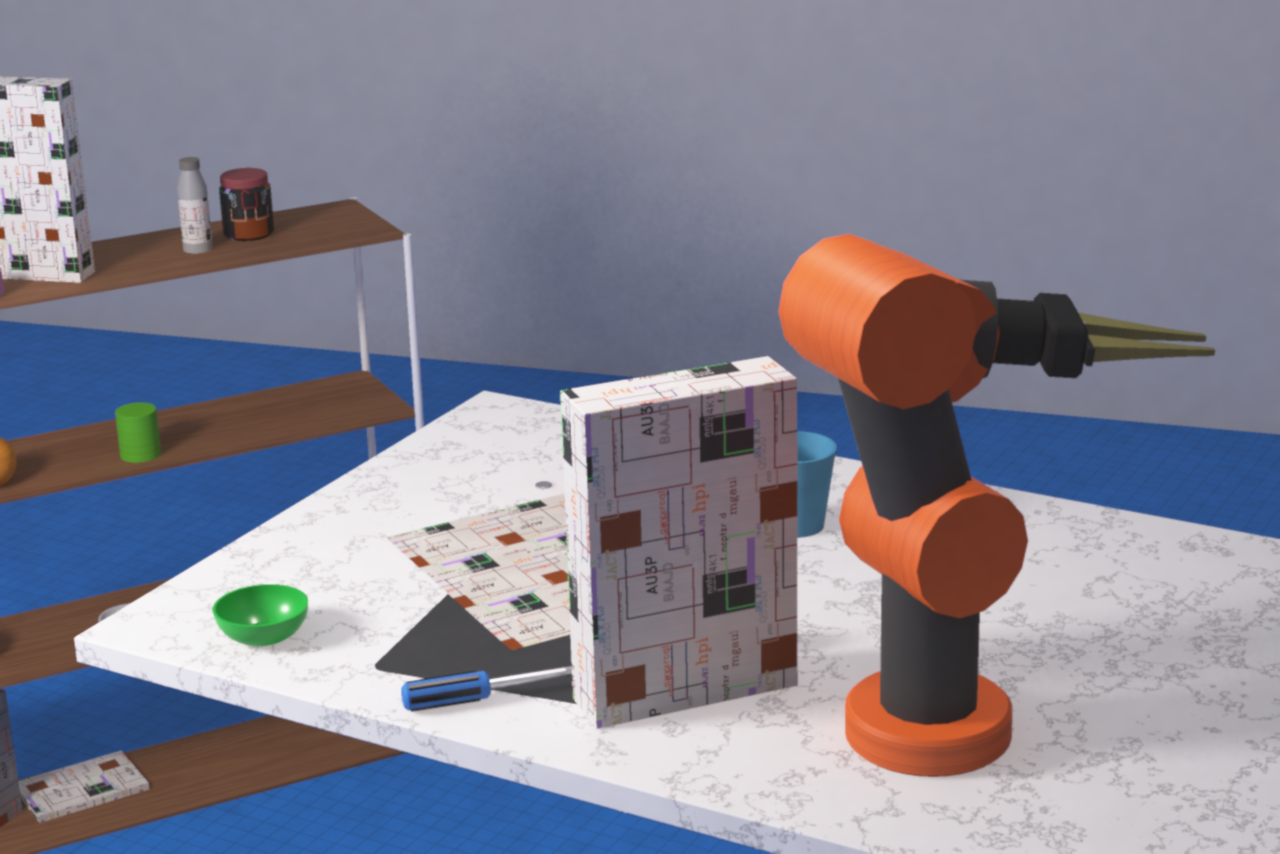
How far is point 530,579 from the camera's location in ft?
7.79

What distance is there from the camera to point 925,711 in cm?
201.0

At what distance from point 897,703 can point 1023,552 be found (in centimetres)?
17.2

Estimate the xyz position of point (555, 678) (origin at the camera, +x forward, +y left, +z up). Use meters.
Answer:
(2.159, 0.076, -0.227)

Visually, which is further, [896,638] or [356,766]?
[356,766]

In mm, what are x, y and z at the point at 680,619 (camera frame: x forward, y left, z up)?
(2084, -35, -168)

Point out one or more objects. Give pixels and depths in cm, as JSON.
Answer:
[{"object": "screwdriver", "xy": [465, 687], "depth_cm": 212.8}, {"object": "bowl", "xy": [261, 613], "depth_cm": 230.1}]

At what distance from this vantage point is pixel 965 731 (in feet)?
6.57

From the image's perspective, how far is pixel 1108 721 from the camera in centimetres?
208.3

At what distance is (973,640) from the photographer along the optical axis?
6.578 feet

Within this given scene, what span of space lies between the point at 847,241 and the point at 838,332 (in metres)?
0.10

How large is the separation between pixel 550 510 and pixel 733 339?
9.516 ft

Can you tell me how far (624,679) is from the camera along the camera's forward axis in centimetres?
208.4

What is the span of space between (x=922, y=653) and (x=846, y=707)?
10.0 cm

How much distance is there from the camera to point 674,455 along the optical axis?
2.02 meters

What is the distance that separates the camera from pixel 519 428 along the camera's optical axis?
9.013ft

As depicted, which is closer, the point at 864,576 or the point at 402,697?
the point at 402,697

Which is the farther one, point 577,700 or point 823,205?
point 823,205
